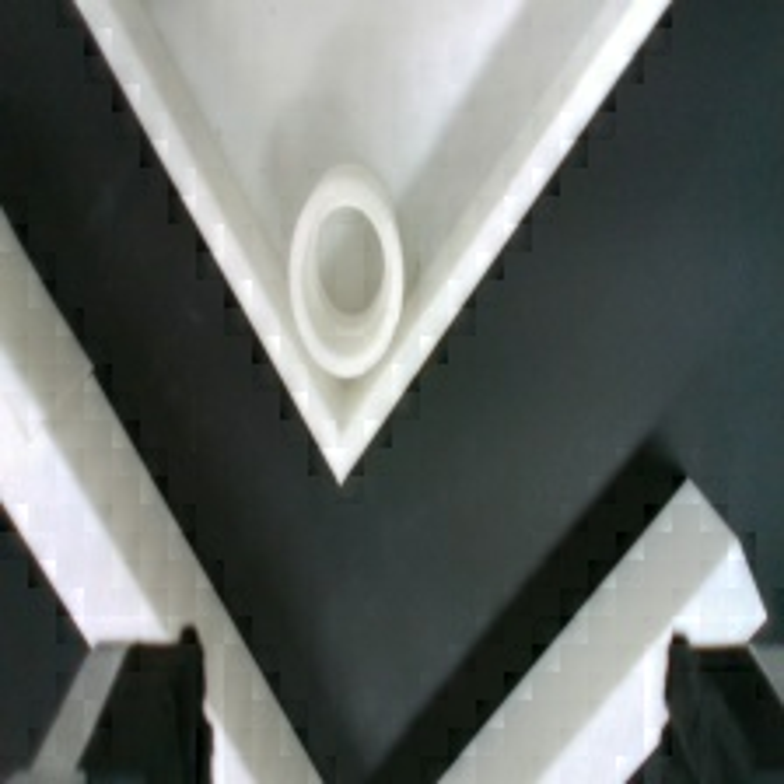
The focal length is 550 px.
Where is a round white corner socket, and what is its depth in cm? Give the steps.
Position in the image: (348, 344)
Endpoints: (292, 271), (400, 271)
Span in the image = 400 − 292 = 108 px
Physical span ≈ 2.9 cm
Distance = focal length × physical span ÷ span in the image = 550 × 2.9 ÷ 108 = 14.8 cm
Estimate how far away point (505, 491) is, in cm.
19.4
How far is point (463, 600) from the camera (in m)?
0.201
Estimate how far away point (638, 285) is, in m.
0.185
